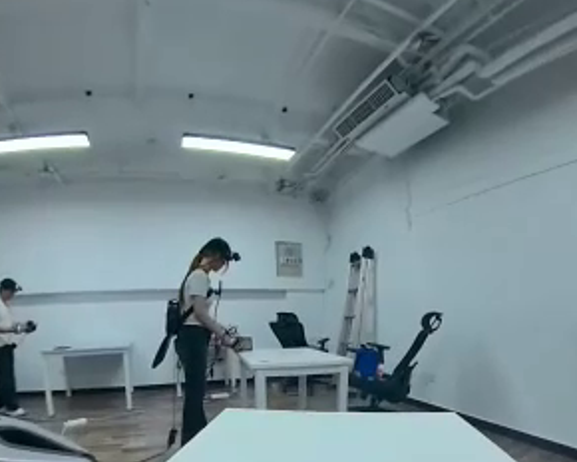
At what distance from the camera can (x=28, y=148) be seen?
259.3 cm

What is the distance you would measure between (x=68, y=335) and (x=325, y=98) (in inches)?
175.64

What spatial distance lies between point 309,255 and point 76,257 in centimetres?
356.6

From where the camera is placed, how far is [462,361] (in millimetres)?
2561

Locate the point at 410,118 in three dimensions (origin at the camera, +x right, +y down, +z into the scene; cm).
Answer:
(117.4, -113.3, 300.3)

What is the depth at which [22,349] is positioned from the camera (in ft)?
9.821

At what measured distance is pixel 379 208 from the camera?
4149 mm

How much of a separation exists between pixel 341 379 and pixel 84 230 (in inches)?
156.96

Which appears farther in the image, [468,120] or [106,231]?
[106,231]

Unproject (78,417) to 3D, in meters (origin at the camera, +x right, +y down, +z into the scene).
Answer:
(-2.244, 1.815, 2.281)

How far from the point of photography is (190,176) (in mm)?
4455

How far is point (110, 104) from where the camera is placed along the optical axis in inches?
123.51

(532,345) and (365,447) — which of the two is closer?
(365,447)

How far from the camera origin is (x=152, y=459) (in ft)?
5.347

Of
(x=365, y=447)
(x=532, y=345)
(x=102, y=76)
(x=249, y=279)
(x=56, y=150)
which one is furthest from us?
(x=249, y=279)

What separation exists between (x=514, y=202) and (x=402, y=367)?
5.717 ft

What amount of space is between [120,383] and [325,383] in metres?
3.024

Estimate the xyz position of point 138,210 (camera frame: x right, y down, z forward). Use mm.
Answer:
(-2131, -398, 4167)

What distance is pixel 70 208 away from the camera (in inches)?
149.43

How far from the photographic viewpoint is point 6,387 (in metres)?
2.136

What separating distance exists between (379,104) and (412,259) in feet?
5.518

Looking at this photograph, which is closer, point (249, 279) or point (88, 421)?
point (88, 421)

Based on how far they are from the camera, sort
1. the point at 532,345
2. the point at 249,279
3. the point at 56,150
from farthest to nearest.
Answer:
the point at 249,279 → the point at 56,150 → the point at 532,345
